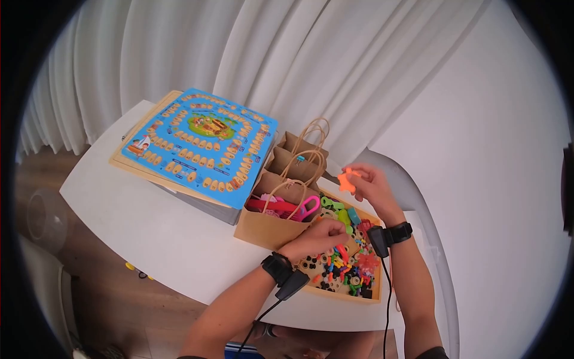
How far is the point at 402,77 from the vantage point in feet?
2.193

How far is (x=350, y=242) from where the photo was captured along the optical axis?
1.646 ft

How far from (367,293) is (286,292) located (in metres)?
0.280

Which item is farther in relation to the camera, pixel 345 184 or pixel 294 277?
pixel 345 184

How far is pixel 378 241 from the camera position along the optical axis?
0.340 metres

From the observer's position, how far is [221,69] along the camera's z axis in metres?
0.562

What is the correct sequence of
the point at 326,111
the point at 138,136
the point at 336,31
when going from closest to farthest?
1. the point at 138,136
2. the point at 336,31
3. the point at 326,111

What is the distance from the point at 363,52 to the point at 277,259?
31.88 inches

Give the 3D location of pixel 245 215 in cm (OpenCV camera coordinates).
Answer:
(-7.9, 4.2, 28.8)

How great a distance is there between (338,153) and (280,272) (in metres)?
0.951

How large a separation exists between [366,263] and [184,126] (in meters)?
0.579

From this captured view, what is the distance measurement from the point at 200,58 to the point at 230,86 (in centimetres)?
19.4

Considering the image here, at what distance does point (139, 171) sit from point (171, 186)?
7.8cm

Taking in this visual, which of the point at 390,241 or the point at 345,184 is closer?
the point at 390,241

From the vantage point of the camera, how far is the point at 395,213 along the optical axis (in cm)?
33.0

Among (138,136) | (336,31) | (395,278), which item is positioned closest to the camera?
(138,136)

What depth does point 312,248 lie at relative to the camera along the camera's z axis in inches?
13.35

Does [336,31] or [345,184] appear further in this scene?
[336,31]

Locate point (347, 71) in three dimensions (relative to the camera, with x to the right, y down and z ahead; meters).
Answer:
(0.229, -0.510, 0.650)

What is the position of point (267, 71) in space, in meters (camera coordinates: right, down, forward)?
(-0.108, -0.474, 0.622)

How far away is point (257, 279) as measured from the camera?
29.5 cm

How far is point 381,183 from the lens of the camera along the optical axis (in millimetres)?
348

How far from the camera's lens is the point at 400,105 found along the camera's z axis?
2.644ft
